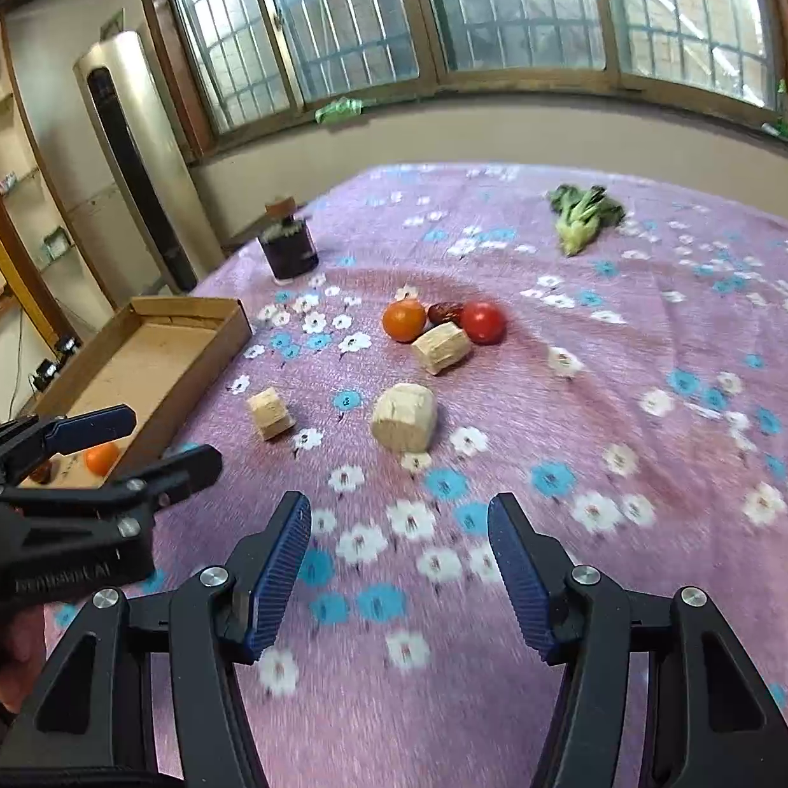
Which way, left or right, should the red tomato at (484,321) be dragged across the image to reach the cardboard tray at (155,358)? Left
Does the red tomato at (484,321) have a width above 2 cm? Yep
